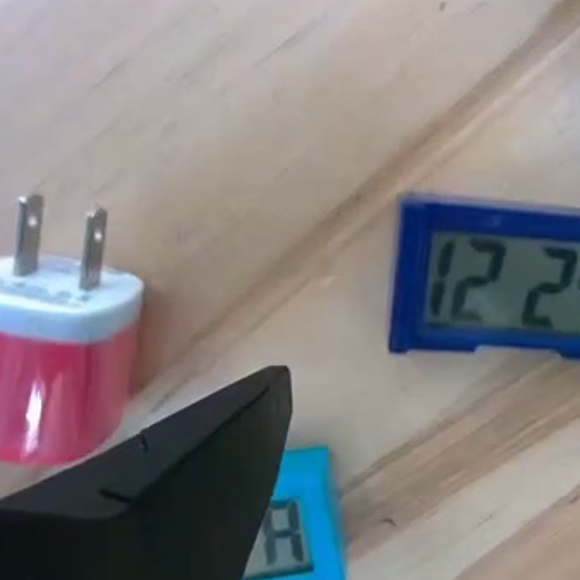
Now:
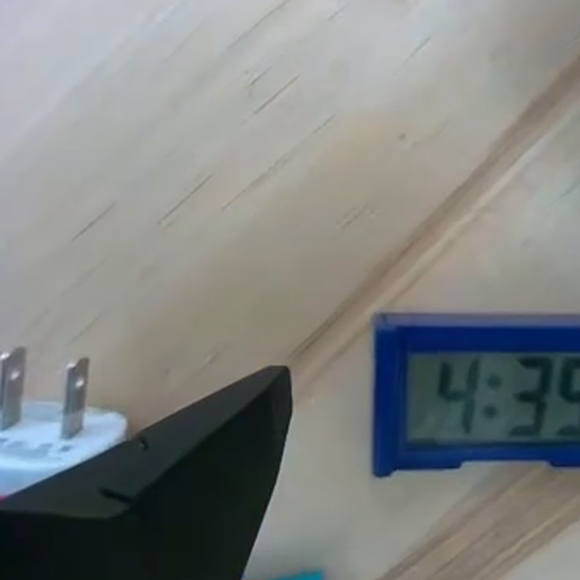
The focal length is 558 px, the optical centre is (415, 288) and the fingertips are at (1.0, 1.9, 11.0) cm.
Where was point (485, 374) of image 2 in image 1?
[509, 261]
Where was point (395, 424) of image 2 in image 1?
[414, 303]
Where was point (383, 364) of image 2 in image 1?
[407, 242]
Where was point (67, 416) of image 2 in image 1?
[86, 269]
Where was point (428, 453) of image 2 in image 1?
[444, 335]
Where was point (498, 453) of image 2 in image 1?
[514, 341]
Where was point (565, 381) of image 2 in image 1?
out of view
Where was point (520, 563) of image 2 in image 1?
[522, 452]
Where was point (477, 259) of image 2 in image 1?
[509, 146]
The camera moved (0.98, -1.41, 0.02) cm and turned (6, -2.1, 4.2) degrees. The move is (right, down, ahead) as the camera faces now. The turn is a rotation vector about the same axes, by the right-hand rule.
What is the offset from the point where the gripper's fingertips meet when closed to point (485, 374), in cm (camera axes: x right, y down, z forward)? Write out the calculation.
In image 1: (509, 261)
Lens distortion: small
Without the rotation = (509, 261) rotated by (-6, 2.1, -4.2) degrees = (530, 312)
Disparity in y = 312 - 374 = -62 px
Pixels from centre = 312 - 288 = 24 px
Depth = (focal length * move down - pixels from centre * move ahead) / disparity = (558 * (-1.41) - 24 * 0.02) / (-62) = (-786.78 - 0.48) / (-62) = -787.26 / (-62) = 12.7 cm
Right of the camera = (x - centre x) * depth / focal length = (485 - 415) * 12.7 / 558 = 1.6 cm
Down from the camera = (y - centre y) * depth / focal length = (374 - 288) * 12.7 / 558 = 2.0 cm
From the fingertips = (right, down, depth) - fingertips = (1.6, 2.0, 12.7) - (1.0, 1.9, 11.0) = (0.6, 0.1, 1.7) cm
Between the fingers? no
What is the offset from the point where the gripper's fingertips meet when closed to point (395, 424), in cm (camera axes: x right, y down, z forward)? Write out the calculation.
In image 1: (414, 303)
Lens distortion: small
Without the rotation = (414, 303) rotated by (-6, 2.1, -4.2) degrees = (438, 361)
Disparity in y = 361 - 424 = -63 px
Pixels from centre = 361 - 288 = 73 px
Depth = (focal length * move down - pixels from centre * move ahead) / disparity = (558 * (-1.41) - 73 * 0.02) / (-63) = (-786.78 - 1.46) / (-63) = -788.24 / (-63) = 12.5 cm
Right of the camera = (x - centre x) * depth / focal length = (395 - 415) * 12.5 / 558 = -0.4 cm
Down from the camera = (y - centre y) * depth / focal length = (424 - 288) * 12.5 / 558 = 3.0 cm
From the fingertips = (right, down, depth) - fingertips = (-0.4, 3.0, 12.5) - (1.0, 1.9, 11.0) = (-1.4, 1.1, 1.5) cm
Between the fingers? maybe
